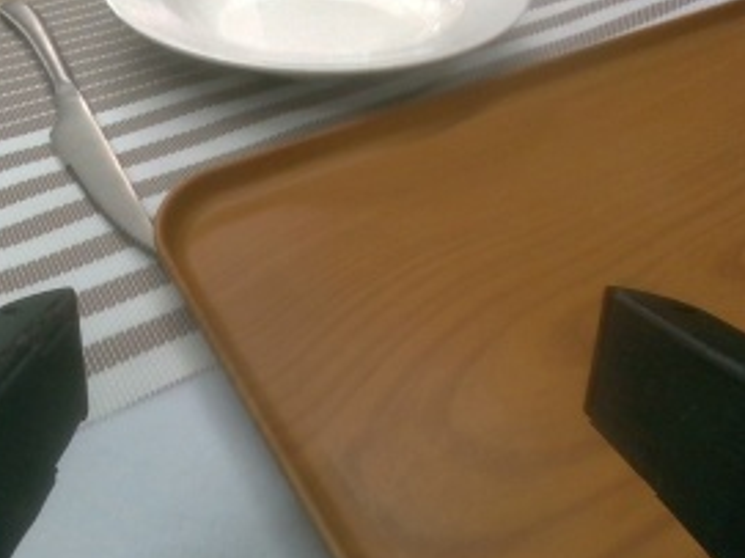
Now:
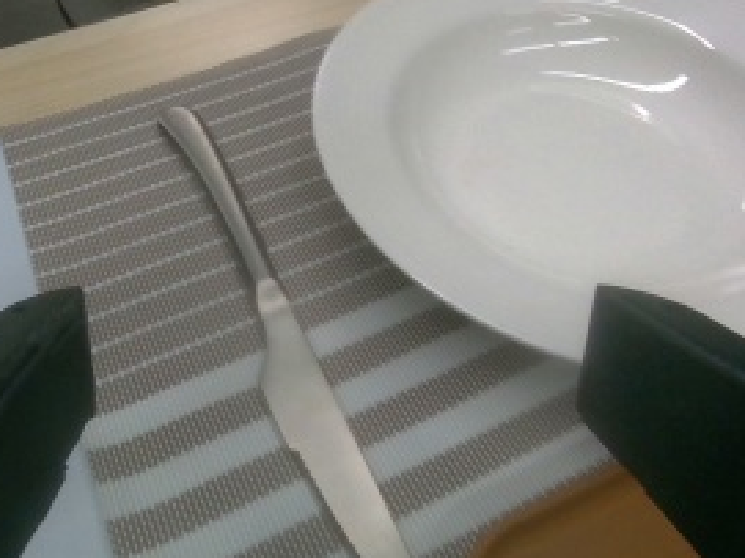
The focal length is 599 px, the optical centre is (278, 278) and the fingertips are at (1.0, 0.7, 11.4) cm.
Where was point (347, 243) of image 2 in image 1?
[136, 69]
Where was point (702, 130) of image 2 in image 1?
out of view
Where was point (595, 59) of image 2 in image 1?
out of view
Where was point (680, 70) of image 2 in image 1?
out of view
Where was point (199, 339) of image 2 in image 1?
[10, 122]
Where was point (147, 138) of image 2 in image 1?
out of view
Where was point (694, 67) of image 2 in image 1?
out of view
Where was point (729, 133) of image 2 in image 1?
out of view
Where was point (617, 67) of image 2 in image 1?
out of view
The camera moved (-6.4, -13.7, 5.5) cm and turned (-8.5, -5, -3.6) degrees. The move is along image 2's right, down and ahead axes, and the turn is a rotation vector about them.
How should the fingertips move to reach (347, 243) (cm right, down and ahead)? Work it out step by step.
Match in image 1: (136, 69)
Lens distortion: small
Without the rotation = (136, 69) rotated by (8.5, 5, 3.6) degrees = (200, -40)
Parallax in y = -40 - 243 = -283 px
Pixels from centre = -40 - 278 = -318 px
Depth = (focal length · move down - pixels from centre · move ahead) / parallax = (599 · (-13.7) - (-318) · 5.5) / (-283) = (-8206.3 - (-1749)) / (-283) = -6457.3 / (-283) = 22.8 cm
Right of the camera = (x - centre x) · depth / focal length = (347 - 278) · 22.8 / 599 = 2.6 cm
Down from the camera = (y - centre y) · depth / focal length = (243 - 278) · 22.8 / 599 = -1.3 cm
From the fingertips = (right, down, depth) - fingertips = (2.6, -1.3, 22.8) - (1.0, 0.7, 11.4) = (1.6, -2.0, 11.4) cm
Between the fingers? no
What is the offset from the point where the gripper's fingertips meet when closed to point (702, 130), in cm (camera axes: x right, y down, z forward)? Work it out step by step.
Match in image 1: out of view, so can't triangulate
Depth by eye ≈ 24.0 cm
Right of the camera ≈ 17.2 cm
Down from the camera ≈ -6.0 cm
From the fingertips = (right, down, depth) - fingertips = (17.2, -6.0, 24.0) - (1.0, 0.7, 11.4) = (16.2, -6.7, 12.6) cm
Between the fingers? no
